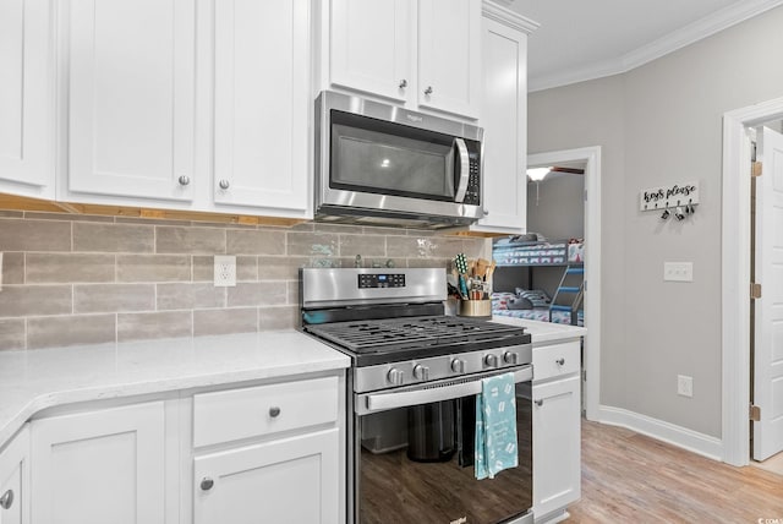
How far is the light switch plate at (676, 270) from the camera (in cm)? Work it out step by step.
Opposite edges: (663, 272), (693, 272)
Real span ~ 20.5 cm
Span in pixels = 693 - 663 = 30 px
Focal length ~ 420 px
Distance from the camera = focal length * real span / span in pixels = 420 * 20.5 / 30 = 287.0 cm
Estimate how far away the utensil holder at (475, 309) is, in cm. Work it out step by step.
Opposite edges: (458, 308), (491, 308)
Real span ~ 17.3 cm
Span in pixels = 491 - 458 = 33 px
Distance from the camera = focal length * real span / span in pixels = 420 * 17.3 / 33 = 220.2 cm
